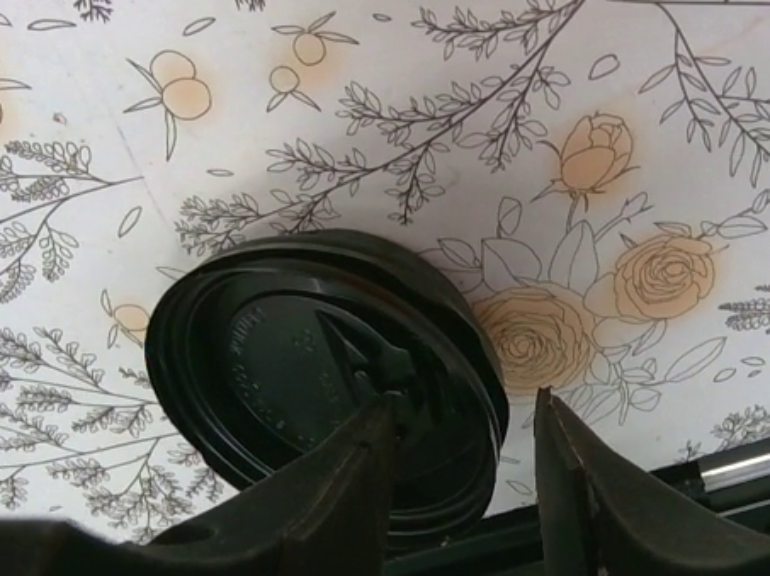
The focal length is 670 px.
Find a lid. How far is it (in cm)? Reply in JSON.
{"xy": [288, 332], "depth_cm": 16.1}
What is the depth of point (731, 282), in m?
0.176
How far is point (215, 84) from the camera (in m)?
0.145
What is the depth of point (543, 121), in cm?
15.1
